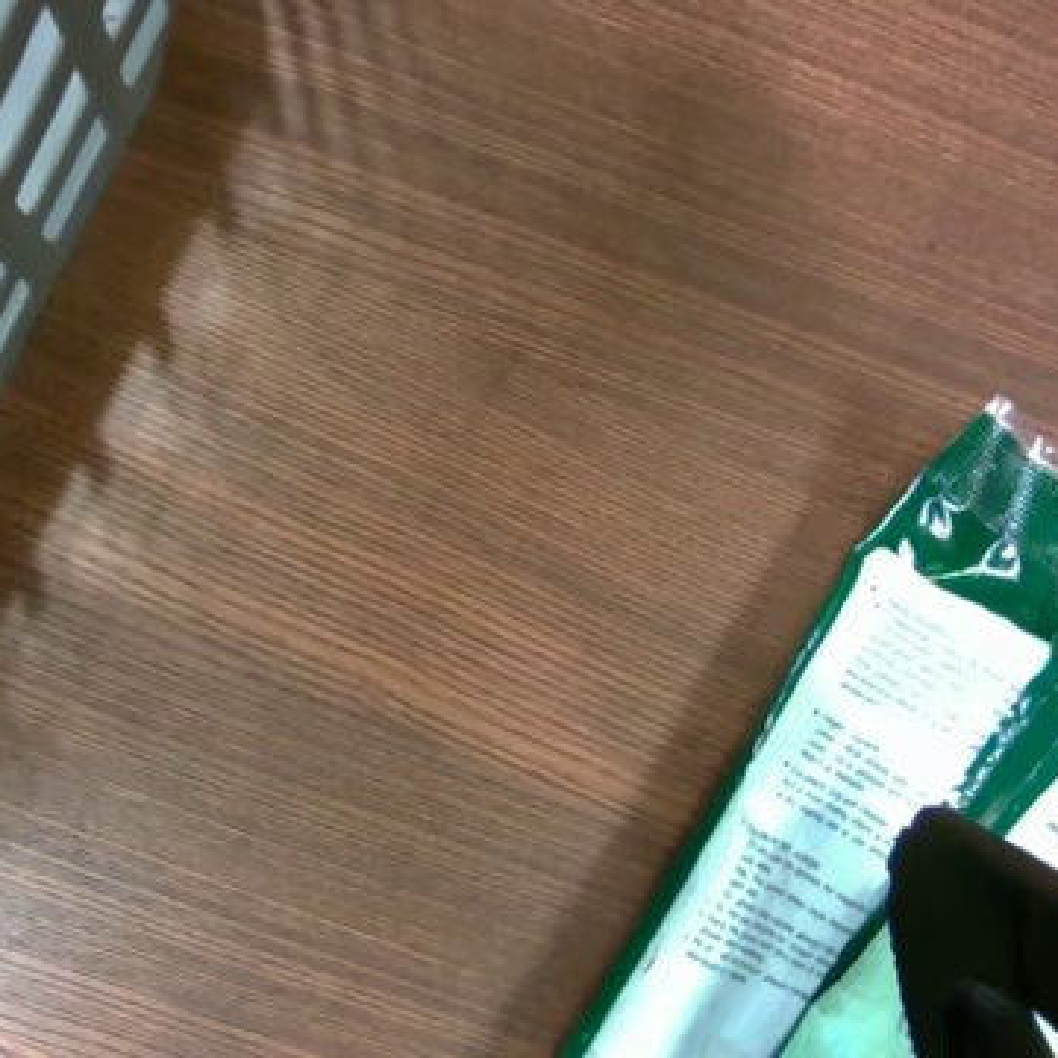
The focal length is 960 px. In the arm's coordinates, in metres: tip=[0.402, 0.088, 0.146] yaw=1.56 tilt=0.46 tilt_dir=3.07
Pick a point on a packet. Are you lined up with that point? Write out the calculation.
Packet: pixel (1041, 686)
Where the gripper would land: (373, 661)
Gap right in the image ≈ 0.172 m
Gap up in the image ≈ -0.003 m
Image right, in the arm's axes = (cos(yaw), sin(yaw)) = (cos(1.56), sin(1.56)) = (0.011, 1.000)
Image up, in the arm's axes = (-sin(yaw), cos(yaw)) = (-1.000, 0.011)
Move = gap right * image right + gap up * image up = 0.172 * (0.011, 1.000) + (-0.003) * (-1.000, 0.011) = (0.005, 0.172) m
Target = tip + move = (0.402, 0.088) + (0.005, 0.172) = (0.407, 0.260) m
Length of the move = sqrt(0.005^2 + 0.172^2) = 0.172 m
Lined up (within 0.02 m)? 0.172 >= 0.02, so no
